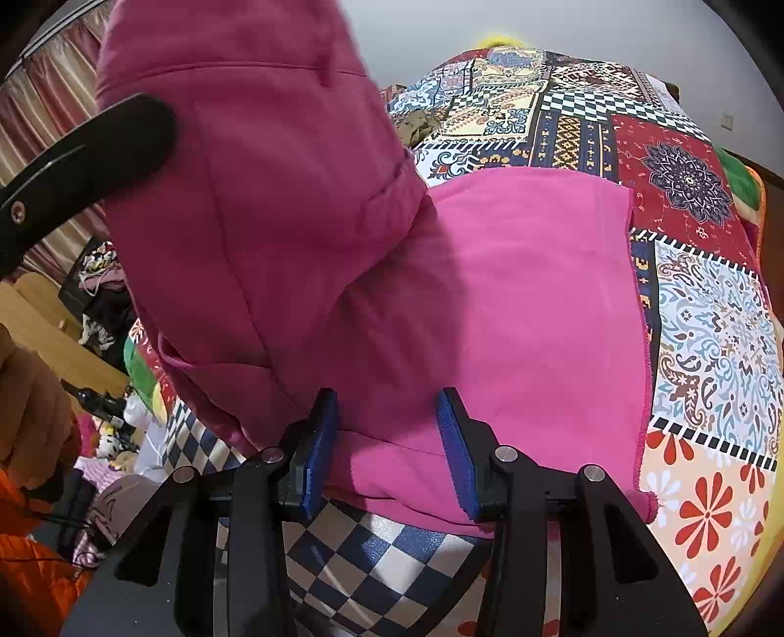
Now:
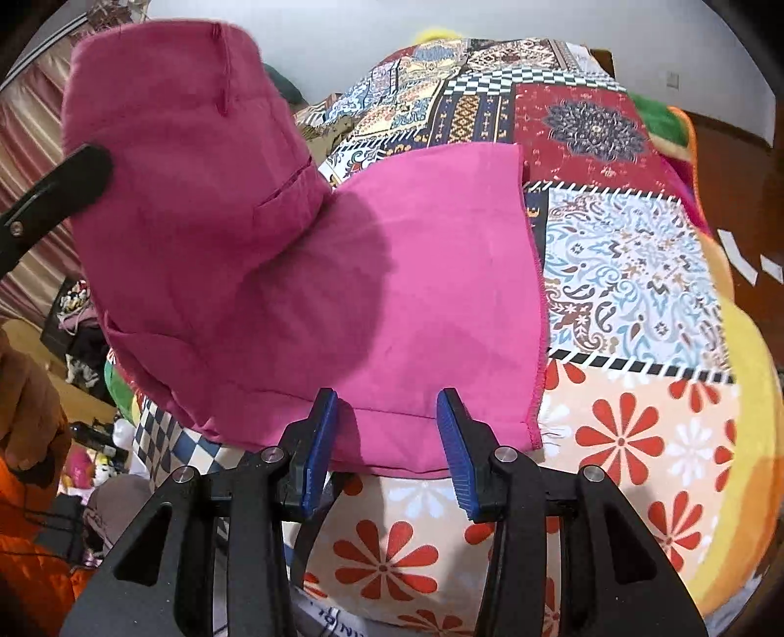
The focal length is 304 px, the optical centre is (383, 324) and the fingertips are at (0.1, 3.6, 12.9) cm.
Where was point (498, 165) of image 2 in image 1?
[610, 205]
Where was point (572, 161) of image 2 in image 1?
[671, 214]
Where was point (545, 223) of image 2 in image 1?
[656, 280]
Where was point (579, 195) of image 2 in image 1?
[680, 253]
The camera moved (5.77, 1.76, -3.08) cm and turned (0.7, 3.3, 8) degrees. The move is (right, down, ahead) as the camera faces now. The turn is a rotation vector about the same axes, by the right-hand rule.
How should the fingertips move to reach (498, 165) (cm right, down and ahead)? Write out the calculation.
Match in image 1: (610, 205)
Lens distortion: too large to triangulate
Depth ≈ 19.9 cm
Right of the camera ≈ 8.9 cm
Down from the camera ≈ -12.3 cm
Offset = (right, down, depth) − fingertips = (8.9, -12.3, 19.9) − (0.1, 3.6, 12.9) = (8.8, -15.9, 7.0) cm
If I closed now, would that point be between the fingertips? no
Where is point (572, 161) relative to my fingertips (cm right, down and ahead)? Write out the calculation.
Match in image 1: (671, 214)
Lens distortion: too large to triangulate
Depth ≈ 20.3 cm
Right of the camera ≈ 16.9 cm
Down from the camera ≈ -14.5 cm
Offset = (right, down, depth) − fingertips = (16.9, -14.5, 20.3) − (0.1, 3.6, 12.9) = (16.8, -18.1, 7.4) cm
If I closed now, would that point be between the fingertips? no
